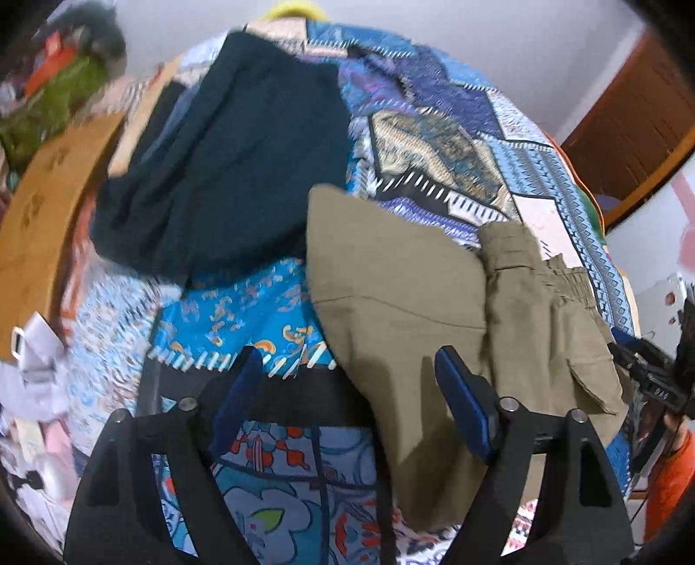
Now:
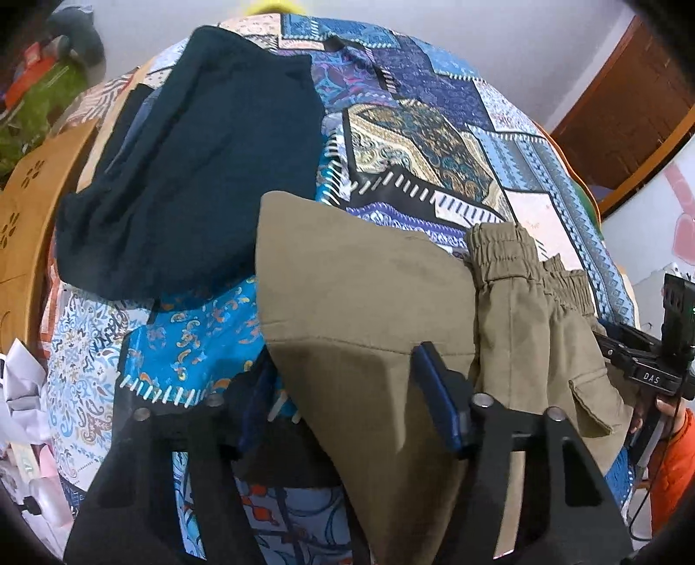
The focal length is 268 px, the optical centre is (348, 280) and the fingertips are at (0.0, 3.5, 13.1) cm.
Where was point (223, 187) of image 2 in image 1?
[260, 179]
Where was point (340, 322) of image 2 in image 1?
[374, 299]
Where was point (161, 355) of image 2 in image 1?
[195, 326]
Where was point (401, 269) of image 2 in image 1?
[423, 257]
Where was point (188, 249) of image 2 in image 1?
[227, 232]
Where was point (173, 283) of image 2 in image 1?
[208, 263]
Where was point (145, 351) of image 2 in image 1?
[178, 324]
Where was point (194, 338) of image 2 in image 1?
[228, 312]
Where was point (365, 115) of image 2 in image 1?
[389, 122]
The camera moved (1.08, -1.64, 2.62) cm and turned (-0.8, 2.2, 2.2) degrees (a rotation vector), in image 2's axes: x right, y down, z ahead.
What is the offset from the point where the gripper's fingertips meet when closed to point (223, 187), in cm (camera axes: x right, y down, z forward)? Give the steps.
In image 1: (260, 179)
Lens distortion: too large to triangulate
Depth by eye: about 19.9 cm
Right of the camera: about -10.6 cm
Down from the camera: about -7.8 cm
Offset = (right, down, depth) - fingertips = (-10.6, -7.8, 19.9) - (0.0, 3.5, 13.1) = (-10.6, -11.3, 6.8) cm
Between the fingers? no
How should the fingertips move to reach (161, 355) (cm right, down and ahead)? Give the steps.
In image 1: (195, 326)
Lens distortion: too large to triangulate
Depth by eye: about 16.4 cm
Right of the camera: about -14.6 cm
Down from the camera: about 5.9 cm
Offset = (right, down, depth) - fingertips = (-14.6, 5.9, 16.4) - (0.0, 3.5, 13.1) = (-14.6, 2.4, 3.3) cm
Between the fingers? no
